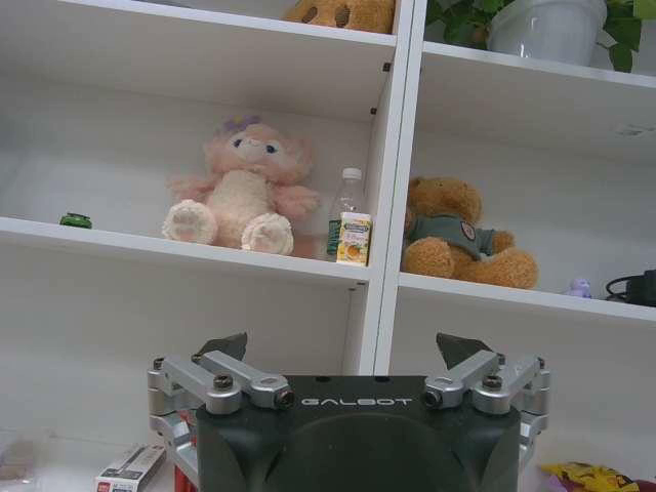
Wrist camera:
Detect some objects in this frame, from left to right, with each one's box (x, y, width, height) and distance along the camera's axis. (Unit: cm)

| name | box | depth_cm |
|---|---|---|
| green toy car | [59, 212, 33, 17] | 55.6 |
| pink plush toy | [162, 117, 157, 138] | 64.9 |
| clear plastic bottle | [326, 168, 40, 93] | 66.8 |
| yellow juice carton | [337, 212, 35, 54] | 57.3 |
| brown plush toy | [403, 177, 135, 112] | 68.7 |
| white plant pot | [488, 0, 119, 66] | 61.5 |
| small purple figurine | [564, 278, 27, 20] | 62.4 |

